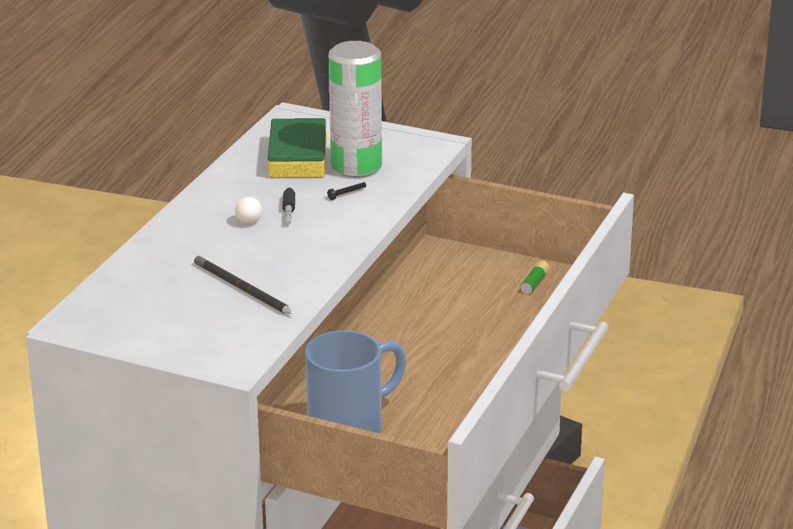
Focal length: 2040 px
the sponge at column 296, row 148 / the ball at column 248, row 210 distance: 0.4 feet
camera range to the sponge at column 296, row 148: 6.9 feet
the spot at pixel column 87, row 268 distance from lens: 9.4 feet
